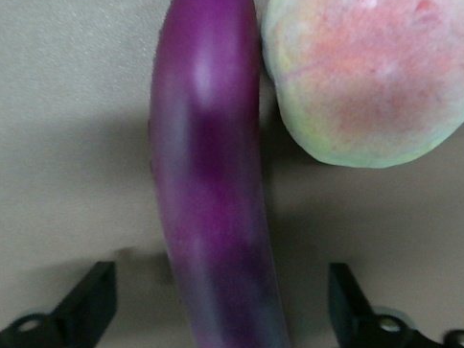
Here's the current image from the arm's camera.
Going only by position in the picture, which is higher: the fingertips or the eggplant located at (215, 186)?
The eggplant located at (215, 186)

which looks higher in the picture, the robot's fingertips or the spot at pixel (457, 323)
The robot's fingertips

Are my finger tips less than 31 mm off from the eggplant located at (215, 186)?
No

